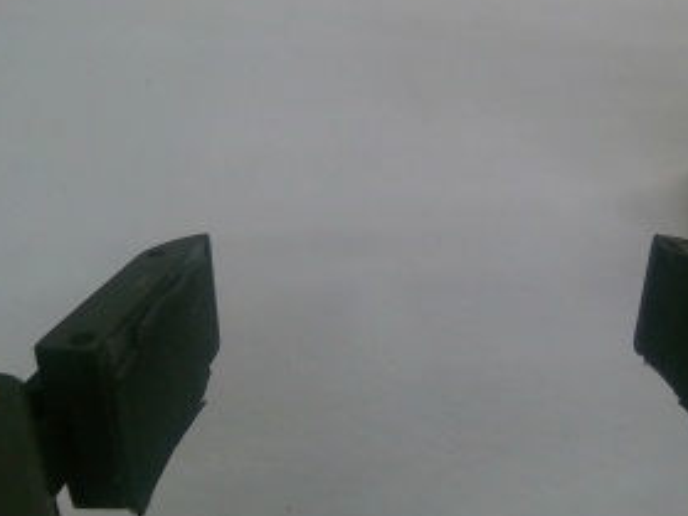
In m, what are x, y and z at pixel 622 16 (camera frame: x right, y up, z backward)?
(0.185, 0.160, -0.343)

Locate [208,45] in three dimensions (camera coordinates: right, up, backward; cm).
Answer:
(-6.7, 10.5, -26.7)

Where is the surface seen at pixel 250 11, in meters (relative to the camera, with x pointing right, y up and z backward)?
(-0.050, 0.133, -0.291)

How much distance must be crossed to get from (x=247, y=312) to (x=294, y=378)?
28 millimetres

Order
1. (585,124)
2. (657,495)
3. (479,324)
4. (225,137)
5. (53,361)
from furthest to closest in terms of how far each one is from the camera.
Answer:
(585,124) → (225,137) → (479,324) → (657,495) → (53,361)

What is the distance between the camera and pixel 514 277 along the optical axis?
195 millimetres

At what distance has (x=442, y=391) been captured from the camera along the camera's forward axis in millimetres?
163

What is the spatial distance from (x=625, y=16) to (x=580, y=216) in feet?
0.683

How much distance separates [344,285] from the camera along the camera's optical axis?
18.5 cm

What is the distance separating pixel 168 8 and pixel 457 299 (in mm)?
219

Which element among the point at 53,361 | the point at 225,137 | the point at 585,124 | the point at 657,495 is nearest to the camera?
the point at 53,361

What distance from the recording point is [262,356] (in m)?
0.165

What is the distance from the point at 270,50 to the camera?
0.270 meters

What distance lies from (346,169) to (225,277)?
0.234 ft

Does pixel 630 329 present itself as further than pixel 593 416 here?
Yes

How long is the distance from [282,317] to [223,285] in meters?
0.023

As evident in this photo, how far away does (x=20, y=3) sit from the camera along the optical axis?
271 millimetres

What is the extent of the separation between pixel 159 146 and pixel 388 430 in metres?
0.143

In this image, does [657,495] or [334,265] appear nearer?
[657,495]

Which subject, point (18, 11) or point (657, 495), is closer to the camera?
point (657, 495)

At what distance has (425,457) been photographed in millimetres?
150

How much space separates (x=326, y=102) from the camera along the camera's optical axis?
249 millimetres

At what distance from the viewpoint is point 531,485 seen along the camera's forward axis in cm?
14.8
